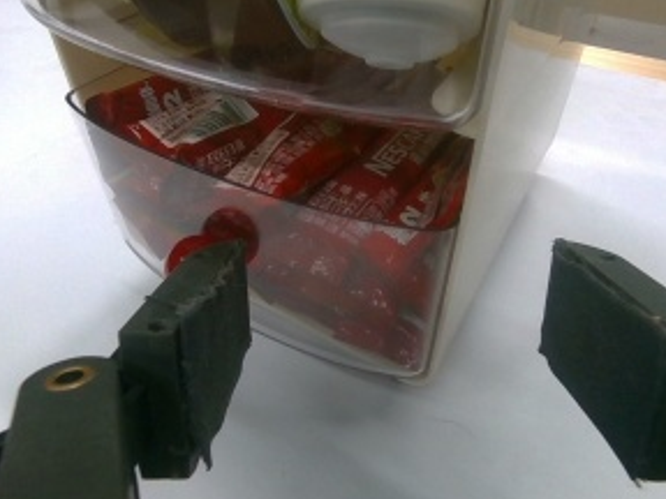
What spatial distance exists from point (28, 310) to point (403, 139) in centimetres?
15.5

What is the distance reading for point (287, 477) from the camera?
0.489 ft

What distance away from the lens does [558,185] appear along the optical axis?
0.805ft

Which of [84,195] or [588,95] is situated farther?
[588,95]

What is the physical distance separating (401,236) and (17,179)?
22.5cm

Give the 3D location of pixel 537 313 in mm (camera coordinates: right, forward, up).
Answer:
(78, 190, -24)

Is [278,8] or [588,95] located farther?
[588,95]

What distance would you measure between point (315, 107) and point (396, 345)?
0.07 meters

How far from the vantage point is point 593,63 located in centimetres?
34.6

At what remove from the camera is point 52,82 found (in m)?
0.33

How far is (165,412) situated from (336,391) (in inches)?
4.11

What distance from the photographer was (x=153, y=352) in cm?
6.8

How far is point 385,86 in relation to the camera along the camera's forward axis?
0.10 m

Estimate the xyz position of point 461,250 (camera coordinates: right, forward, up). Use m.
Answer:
(0.028, 0.109, 0.000)

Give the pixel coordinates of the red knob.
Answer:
[220,232]

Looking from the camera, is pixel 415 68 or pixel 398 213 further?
pixel 398 213

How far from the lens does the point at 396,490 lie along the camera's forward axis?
0.14 metres

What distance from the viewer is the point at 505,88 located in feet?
0.31
